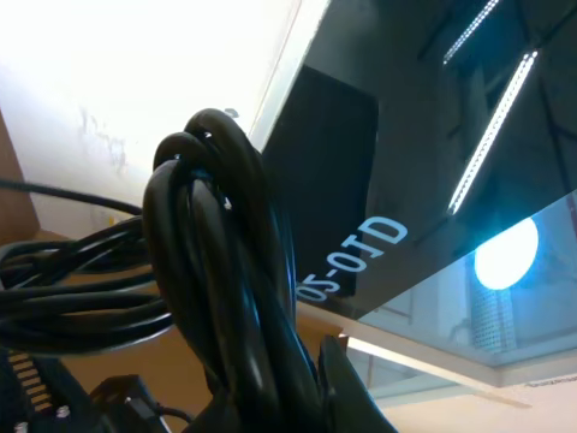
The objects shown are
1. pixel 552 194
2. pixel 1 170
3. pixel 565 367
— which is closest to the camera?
pixel 552 194

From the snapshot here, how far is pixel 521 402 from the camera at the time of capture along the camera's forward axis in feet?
3.961

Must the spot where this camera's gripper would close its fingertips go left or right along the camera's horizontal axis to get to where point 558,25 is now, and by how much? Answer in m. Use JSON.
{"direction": "right", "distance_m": 0.277}

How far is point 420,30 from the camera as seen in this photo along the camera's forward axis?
16.75 inches

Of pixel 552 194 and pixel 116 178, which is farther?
pixel 116 178

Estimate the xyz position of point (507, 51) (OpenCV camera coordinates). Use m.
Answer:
(0.244, -0.184, 0.421)

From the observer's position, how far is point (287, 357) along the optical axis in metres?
0.074

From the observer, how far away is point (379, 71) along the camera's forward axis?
0.476m

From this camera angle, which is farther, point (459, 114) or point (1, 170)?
point (1, 170)

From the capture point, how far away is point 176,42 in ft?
1.482

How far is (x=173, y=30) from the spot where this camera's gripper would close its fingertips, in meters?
0.440

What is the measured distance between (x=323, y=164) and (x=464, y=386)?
105.4cm

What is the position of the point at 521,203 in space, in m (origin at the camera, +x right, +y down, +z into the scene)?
(0.371, -0.020, 0.606)

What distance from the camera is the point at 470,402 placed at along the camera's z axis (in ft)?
4.358

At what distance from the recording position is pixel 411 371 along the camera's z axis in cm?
159.7

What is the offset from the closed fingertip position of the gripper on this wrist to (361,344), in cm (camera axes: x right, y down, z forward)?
(20.2, 32.4, 98.7)

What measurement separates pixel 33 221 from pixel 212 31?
2.211ft

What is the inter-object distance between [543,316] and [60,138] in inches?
43.72

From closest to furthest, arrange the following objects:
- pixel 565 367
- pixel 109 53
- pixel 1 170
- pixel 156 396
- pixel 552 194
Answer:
1. pixel 109 53
2. pixel 552 194
3. pixel 1 170
4. pixel 156 396
5. pixel 565 367

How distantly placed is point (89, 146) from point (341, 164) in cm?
40.5

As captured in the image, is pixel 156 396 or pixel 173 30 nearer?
pixel 173 30

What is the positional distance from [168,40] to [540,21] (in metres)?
0.401

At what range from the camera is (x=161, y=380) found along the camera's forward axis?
857 millimetres

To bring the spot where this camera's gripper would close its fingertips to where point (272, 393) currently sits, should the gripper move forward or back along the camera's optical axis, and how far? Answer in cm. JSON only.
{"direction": "back", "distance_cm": 2.7}

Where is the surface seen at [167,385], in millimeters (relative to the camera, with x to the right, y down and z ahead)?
(-262, 368, 855)

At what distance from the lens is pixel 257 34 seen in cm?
42.3

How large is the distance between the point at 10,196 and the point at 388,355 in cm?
98.7
